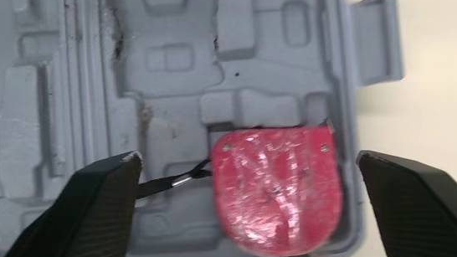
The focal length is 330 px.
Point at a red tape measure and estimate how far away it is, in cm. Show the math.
Location: (278, 188)
Edge pixels: (215, 197), (341, 187)
Span in pixels = sqrt((341 - 215)^2 + (197 - 187)^2) = 126 px
Real span: about 5.6 cm
Depth = focal length * real span / span in pixels = 330 * 5.6 / 126 = 14.7 cm
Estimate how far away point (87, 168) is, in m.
0.079
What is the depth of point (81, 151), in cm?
14.8
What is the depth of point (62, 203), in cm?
6.5
